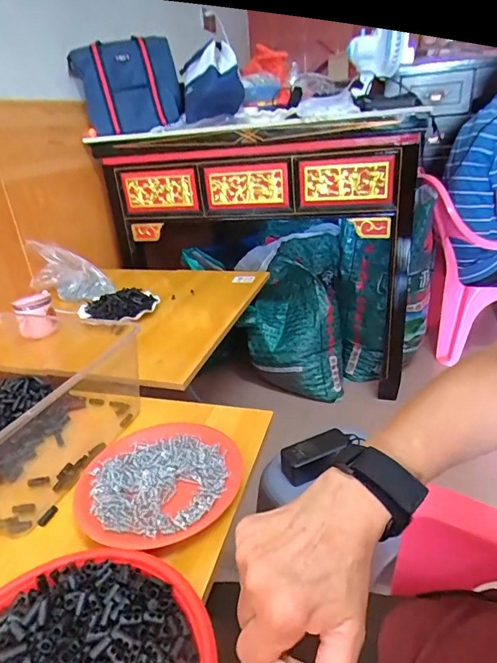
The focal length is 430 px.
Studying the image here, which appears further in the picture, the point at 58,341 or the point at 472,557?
the point at 58,341

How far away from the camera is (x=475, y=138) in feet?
4.639

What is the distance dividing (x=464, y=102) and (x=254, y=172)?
42.58 inches

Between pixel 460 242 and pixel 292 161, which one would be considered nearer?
pixel 292 161

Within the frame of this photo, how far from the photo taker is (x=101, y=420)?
66.0 cm

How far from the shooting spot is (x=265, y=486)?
84.5 cm

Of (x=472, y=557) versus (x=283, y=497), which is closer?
(x=472, y=557)

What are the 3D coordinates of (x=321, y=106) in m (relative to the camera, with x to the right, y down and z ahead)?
(0.207, -0.634, 1.208)

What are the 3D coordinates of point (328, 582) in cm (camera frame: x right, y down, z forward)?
(4.8, 14.9, 25.5)

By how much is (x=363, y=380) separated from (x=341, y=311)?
27.2 centimetres

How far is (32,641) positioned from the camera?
1.143 feet

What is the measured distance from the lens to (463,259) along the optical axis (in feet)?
4.882

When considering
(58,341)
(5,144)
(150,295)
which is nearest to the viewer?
(58,341)

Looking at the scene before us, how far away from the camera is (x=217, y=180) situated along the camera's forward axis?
127.5 cm

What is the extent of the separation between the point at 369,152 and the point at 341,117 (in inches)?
4.60

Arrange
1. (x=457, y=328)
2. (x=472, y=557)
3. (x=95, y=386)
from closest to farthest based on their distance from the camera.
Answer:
(x=472, y=557)
(x=95, y=386)
(x=457, y=328)

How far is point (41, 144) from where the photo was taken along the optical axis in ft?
4.038

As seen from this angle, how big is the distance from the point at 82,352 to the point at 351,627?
83.3 centimetres

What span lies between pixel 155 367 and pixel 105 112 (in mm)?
838

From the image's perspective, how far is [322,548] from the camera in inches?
10.45

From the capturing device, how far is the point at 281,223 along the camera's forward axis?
4.648 ft

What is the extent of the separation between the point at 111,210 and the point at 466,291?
1.278 metres

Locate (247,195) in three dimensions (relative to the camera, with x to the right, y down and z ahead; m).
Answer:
(-0.002, -0.406, 1.281)
